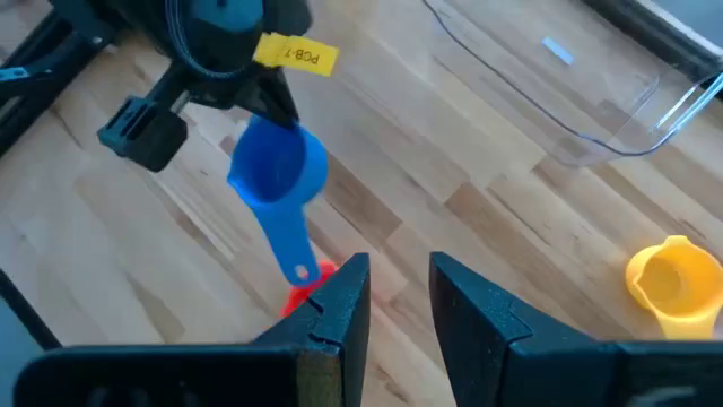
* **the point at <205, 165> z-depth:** 45.3 cm
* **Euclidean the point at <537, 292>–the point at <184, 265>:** 40.7 cm
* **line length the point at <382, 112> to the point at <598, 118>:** 23.6 cm
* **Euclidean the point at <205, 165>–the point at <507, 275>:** 37.8 cm
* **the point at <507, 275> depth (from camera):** 39.4 cm
